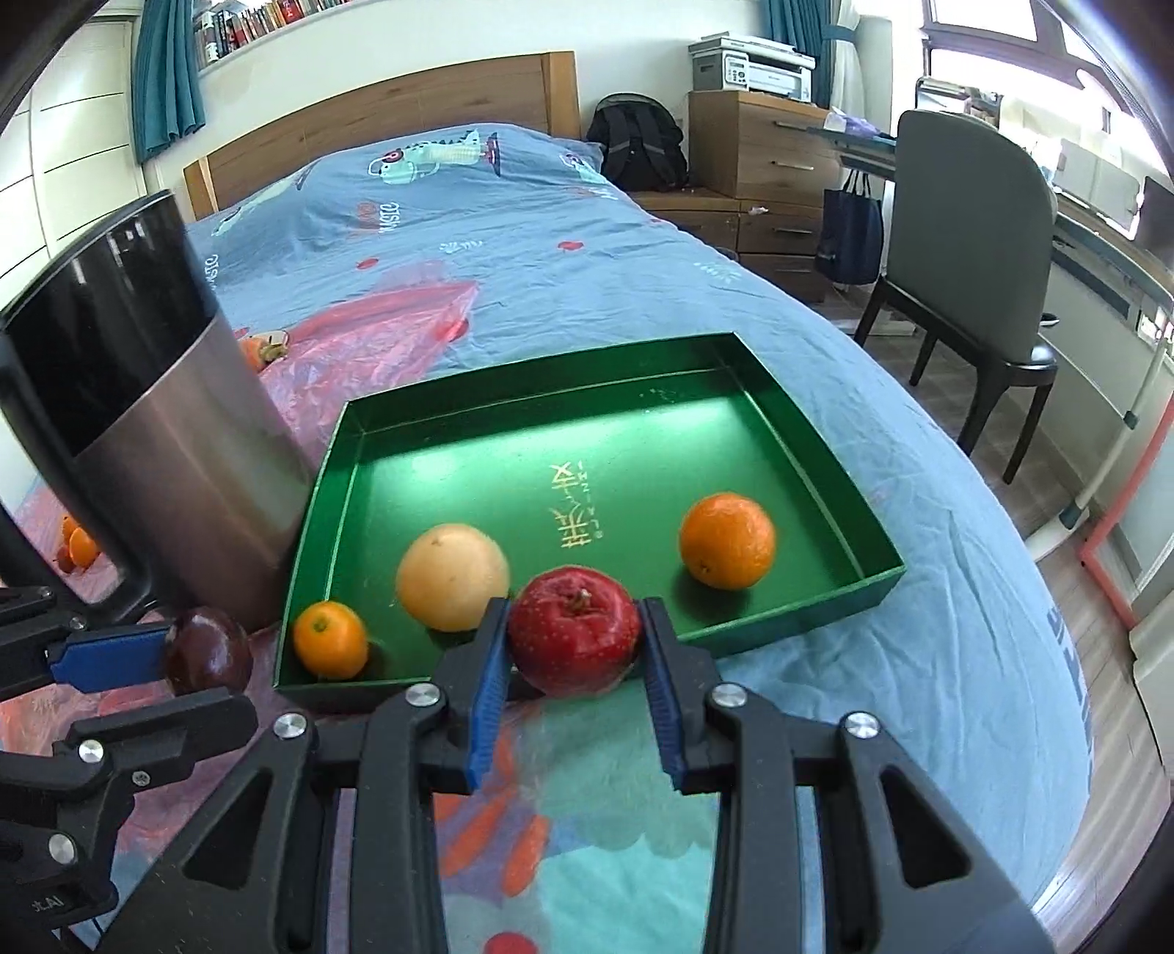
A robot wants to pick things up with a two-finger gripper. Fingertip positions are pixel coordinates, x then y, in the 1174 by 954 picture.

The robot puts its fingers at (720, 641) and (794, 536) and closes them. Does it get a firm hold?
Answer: No

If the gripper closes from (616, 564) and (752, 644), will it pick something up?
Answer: No

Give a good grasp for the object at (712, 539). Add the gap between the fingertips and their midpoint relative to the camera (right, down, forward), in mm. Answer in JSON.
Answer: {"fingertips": [[660, 520], [794, 593]], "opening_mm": 76, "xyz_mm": [72, 30, 205]}

